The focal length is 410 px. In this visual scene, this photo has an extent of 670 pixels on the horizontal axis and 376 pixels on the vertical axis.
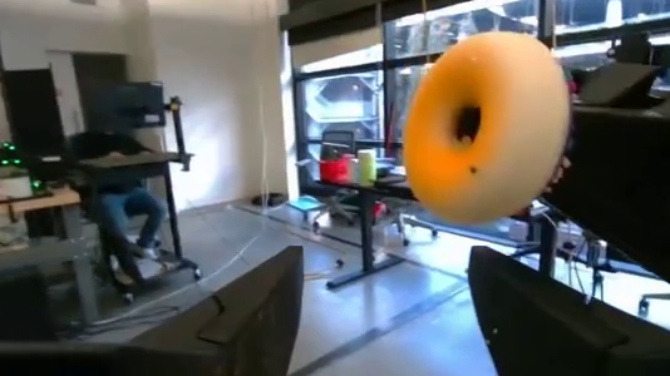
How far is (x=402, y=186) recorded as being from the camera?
92.65 inches

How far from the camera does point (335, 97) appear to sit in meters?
4.817

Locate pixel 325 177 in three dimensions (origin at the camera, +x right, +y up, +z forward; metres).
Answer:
(-0.063, 0.075, 2.940)

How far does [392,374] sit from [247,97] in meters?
4.012

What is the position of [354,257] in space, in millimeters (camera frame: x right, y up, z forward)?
(177, -616, 3575)

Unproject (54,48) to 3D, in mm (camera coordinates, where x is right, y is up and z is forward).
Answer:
(-2849, 1423, 4253)

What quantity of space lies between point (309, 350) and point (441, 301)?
987 mm

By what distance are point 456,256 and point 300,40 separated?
3224 millimetres

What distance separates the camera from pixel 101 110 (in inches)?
110.14

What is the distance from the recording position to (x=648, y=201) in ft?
0.333

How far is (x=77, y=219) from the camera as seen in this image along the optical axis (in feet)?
8.711

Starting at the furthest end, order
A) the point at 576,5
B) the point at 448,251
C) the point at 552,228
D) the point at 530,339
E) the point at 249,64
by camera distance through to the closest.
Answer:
1. the point at 249,64
2. the point at 448,251
3. the point at 576,5
4. the point at 552,228
5. the point at 530,339

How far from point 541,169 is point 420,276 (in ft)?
10.470

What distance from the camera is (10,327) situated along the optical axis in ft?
6.883

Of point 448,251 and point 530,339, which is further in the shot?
point 448,251

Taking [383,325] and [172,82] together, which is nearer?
[383,325]

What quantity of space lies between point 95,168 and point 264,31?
3058 millimetres

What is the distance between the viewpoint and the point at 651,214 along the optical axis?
102 mm

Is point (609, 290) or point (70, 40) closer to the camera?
point (609, 290)

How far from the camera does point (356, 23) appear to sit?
14.301 ft

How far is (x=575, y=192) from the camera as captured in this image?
10.5cm

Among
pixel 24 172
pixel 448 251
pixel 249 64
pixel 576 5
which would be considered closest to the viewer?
pixel 24 172

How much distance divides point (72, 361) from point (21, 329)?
272.2 centimetres
